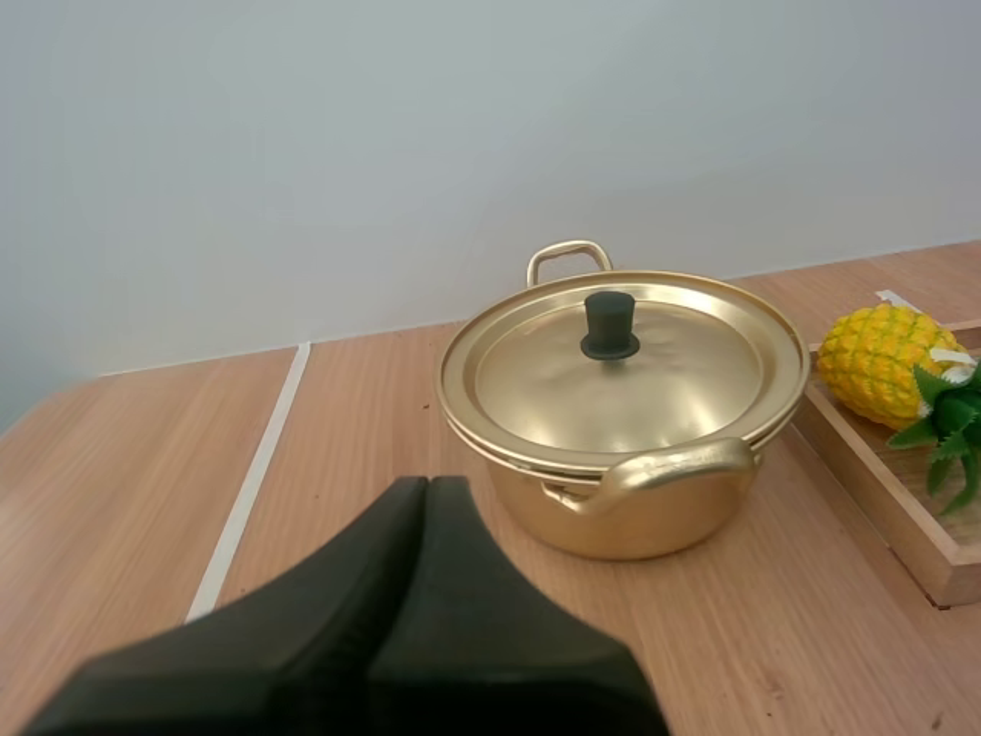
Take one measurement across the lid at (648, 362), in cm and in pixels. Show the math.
Actual span ≈ 16.7 cm
Opposite edges: (442, 402), (798, 334)
Apparent span = √((798 - 442)² + (402 - 334)²) = 362 px
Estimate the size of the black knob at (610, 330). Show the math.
Actual span ≈ 3.1 cm
Opposite edges: (610, 292), (610, 359)
Apparent span = 359 - 292 = 67 px
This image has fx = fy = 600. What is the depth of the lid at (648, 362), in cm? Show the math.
Depth = focal length · actual span / apparent span = 600 · 16.7 / 362 = 27.7 cm
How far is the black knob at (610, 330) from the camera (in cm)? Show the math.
Depth = focal length · actual span / apparent span = 600 · 3.1 / 67 = 27.8 cm
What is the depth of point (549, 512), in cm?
25.4
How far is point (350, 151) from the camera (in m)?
0.422
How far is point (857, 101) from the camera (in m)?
0.430
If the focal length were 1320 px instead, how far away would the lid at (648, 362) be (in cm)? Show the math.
Depth = focal length · actual span / apparent span = 1320 · 16.7 / 362 = 60.9 cm
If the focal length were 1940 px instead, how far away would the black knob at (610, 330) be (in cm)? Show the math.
Depth = focal length · actual span / apparent span = 1940 · 3.1 / 67 = 89.8 cm
